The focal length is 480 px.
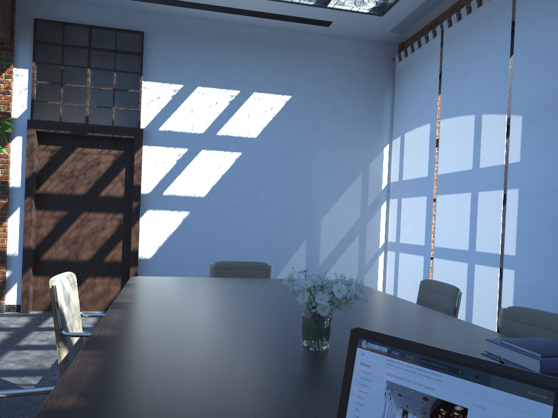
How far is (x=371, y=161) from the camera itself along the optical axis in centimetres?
713

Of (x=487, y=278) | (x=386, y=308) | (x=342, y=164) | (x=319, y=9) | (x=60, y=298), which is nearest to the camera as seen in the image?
(x=60, y=298)

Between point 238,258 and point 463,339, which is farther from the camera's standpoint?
point 238,258

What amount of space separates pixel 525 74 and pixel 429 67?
1.83 metres

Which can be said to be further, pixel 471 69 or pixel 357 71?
pixel 357 71

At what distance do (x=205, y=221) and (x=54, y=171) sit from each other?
6.70ft

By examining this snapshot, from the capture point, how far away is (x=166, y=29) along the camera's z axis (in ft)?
21.2

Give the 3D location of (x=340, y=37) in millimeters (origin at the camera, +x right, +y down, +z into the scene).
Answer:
(886, -2757, 6982)

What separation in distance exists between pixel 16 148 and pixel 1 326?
2.24 metres

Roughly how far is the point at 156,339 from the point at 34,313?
4990 millimetres

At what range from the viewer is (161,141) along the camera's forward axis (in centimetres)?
647

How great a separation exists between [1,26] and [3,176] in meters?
1.77

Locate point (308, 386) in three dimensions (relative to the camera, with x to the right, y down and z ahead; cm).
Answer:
(9, 46, 141)

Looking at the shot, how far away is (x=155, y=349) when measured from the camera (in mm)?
1726

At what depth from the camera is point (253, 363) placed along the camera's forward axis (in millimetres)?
1606

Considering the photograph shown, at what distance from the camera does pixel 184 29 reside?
650cm

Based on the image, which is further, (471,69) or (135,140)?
(135,140)

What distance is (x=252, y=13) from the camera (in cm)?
702

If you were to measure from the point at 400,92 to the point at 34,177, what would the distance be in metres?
5.05

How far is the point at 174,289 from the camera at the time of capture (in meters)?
3.20

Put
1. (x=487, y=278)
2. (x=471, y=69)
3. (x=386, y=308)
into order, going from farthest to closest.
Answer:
1. (x=471, y=69)
2. (x=487, y=278)
3. (x=386, y=308)

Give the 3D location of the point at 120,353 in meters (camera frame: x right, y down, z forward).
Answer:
(-0.55, 0.43, 1.66)

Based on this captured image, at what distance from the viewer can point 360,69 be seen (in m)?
7.06
